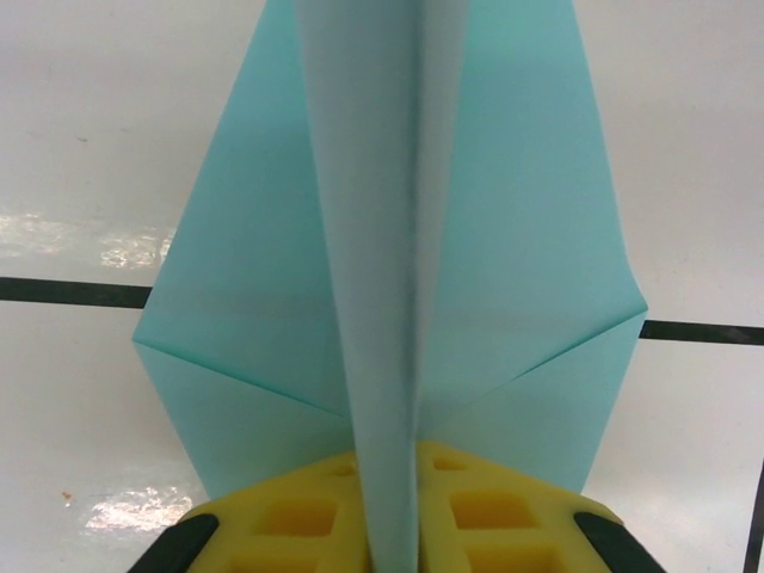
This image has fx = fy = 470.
Question: What's the z-distance of the paper @ (396,269) from the camera? Roughly is fine. Answer in a sentence.
Answer: From the viewpoint of this photo, the paper @ (396,269) is 3 inches away.

Question: is it lined up with the paper @ (396,269) within 0.66 inches or not
Answer: No.

